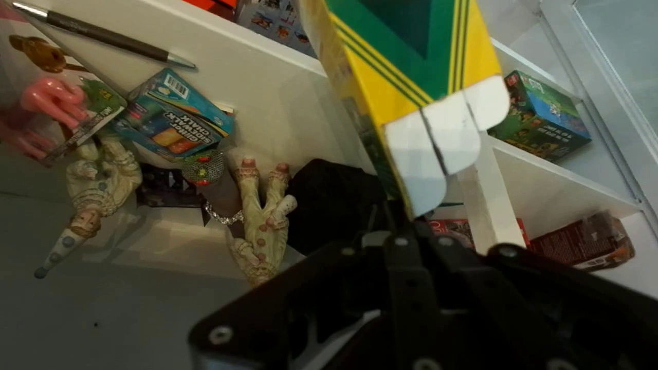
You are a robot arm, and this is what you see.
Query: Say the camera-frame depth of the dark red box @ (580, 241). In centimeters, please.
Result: 71.8
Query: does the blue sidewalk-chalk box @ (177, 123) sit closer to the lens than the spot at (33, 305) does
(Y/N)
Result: Y.
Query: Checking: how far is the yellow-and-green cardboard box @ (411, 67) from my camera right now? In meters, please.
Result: 0.131
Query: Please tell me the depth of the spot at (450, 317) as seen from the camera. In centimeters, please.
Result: 9.5
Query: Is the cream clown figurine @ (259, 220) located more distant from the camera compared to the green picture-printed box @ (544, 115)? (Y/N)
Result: N.
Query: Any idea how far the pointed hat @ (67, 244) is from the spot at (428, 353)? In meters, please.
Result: 0.433
